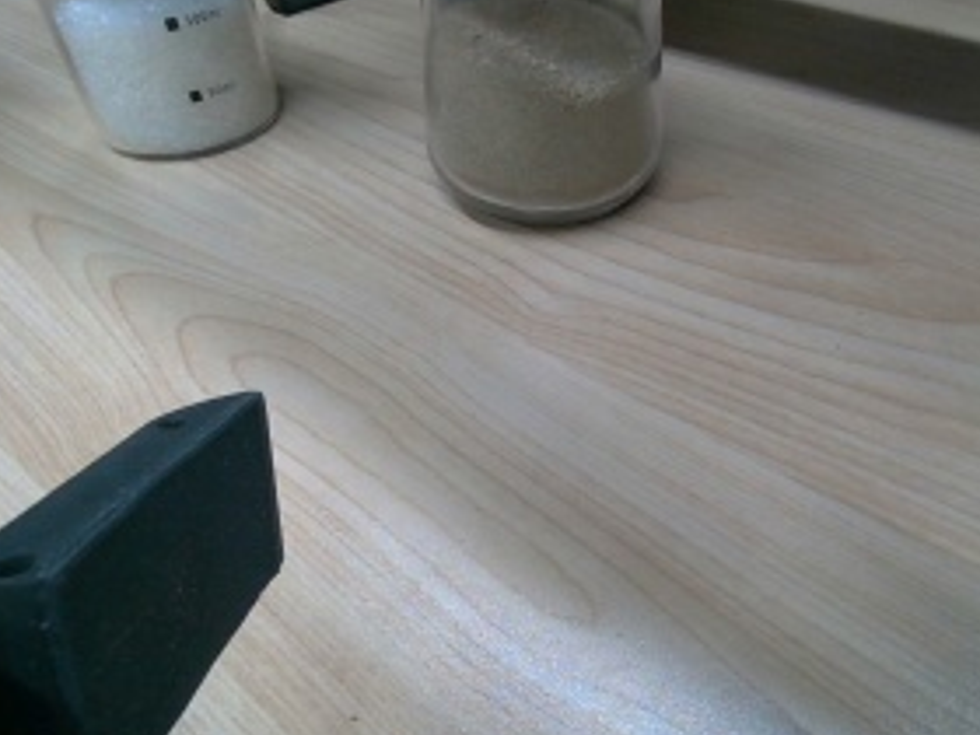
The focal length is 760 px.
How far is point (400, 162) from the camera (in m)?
0.208
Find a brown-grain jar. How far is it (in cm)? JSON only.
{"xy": [540, 85], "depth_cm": 16.5}
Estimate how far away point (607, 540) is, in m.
0.124
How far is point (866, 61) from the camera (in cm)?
25.1
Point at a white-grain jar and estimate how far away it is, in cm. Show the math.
Location: (166, 50)
Opposite edges: (67, 62), (249, 10)
Span in pixels = sqrt((249 - 67)**2 + (62 - 10)**2) = 189 px
True span ~ 4.7 cm
Distance = focal length * true span / span in pixels = 760 * 4.7 / 189 = 18.9 cm
